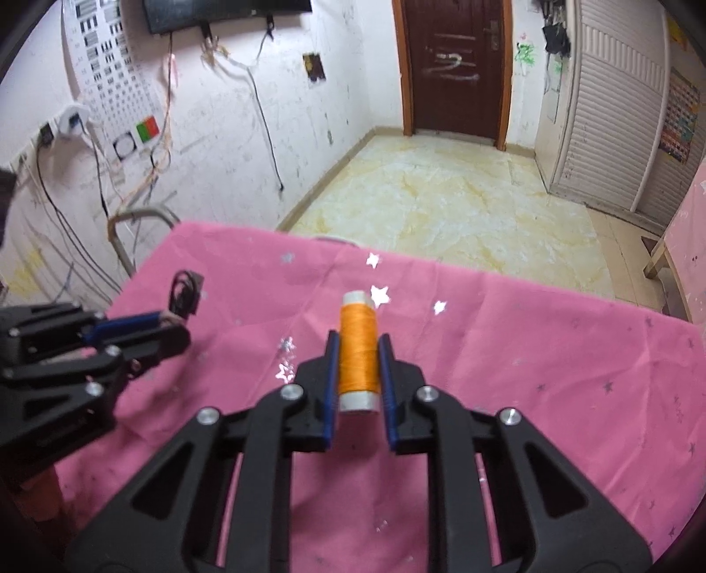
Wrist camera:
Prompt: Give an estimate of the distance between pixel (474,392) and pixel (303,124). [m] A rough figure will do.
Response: approximately 1.55 m

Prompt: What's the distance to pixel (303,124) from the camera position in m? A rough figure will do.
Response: approximately 1.32 m

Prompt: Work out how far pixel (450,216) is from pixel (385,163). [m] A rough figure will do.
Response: approximately 0.73 m

